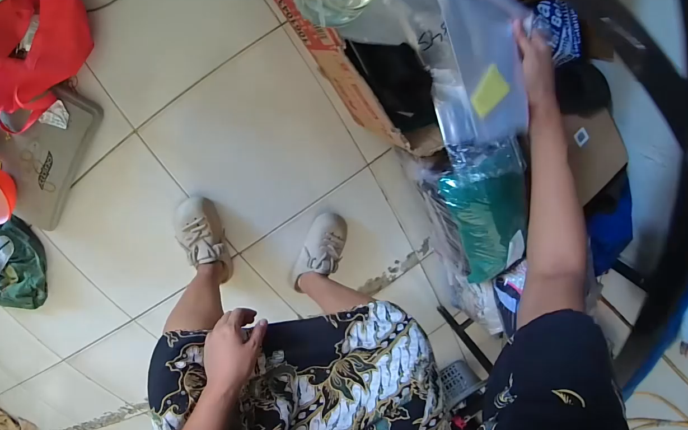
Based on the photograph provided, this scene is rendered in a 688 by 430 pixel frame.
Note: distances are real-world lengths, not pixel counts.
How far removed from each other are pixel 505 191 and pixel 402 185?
13.86 inches

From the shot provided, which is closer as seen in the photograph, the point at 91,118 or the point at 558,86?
the point at 91,118

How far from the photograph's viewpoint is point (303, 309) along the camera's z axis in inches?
38.44

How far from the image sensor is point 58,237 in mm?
659

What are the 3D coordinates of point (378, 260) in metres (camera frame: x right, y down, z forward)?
(0.105, 0.137, 1.033)

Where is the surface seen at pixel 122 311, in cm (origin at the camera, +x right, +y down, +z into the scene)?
(-60.6, 30.2, 80.9)

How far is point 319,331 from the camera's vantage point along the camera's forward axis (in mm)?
524

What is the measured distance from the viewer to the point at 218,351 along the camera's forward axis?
1.351ft

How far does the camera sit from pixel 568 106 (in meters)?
0.679

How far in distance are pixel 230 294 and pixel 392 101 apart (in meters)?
0.720

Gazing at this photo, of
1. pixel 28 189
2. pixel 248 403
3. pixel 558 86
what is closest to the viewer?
pixel 248 403

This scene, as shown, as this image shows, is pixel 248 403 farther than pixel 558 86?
No

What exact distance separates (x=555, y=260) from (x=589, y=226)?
1.555 feet

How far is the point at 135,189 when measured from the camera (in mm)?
684

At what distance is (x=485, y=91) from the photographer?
35.6 centimetres

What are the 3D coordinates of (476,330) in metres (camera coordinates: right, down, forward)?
(0.464, 0.403, 1.083)

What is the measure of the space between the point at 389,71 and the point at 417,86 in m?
0.060

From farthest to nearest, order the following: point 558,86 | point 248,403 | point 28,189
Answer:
point 558,86 > point 28,189 > point 248,403

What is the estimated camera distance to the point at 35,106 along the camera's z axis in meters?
0.452

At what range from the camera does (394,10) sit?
1.718 feet

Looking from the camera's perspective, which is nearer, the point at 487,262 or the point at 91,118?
the point at 91,118

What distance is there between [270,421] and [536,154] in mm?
484

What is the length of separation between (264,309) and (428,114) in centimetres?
69.7
